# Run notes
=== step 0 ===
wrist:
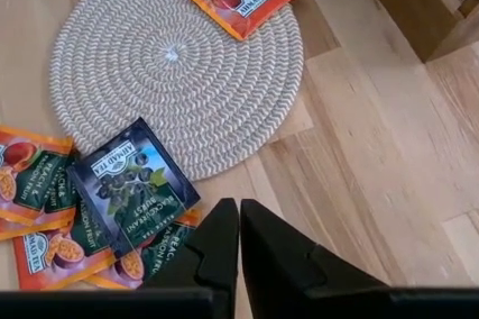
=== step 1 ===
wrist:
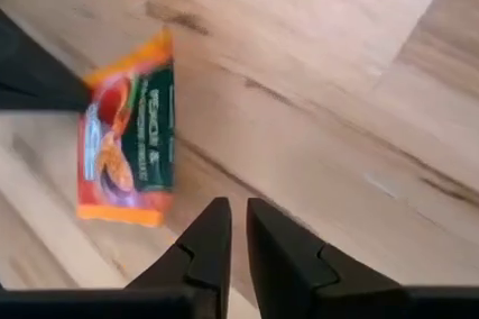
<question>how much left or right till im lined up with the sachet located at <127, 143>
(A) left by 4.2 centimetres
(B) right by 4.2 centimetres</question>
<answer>(A)</answer>
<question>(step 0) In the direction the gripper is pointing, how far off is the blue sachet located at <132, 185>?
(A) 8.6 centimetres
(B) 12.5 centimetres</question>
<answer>(B)</answer>
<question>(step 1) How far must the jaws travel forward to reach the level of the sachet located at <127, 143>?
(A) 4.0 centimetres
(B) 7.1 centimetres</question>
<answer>(A)</answer>
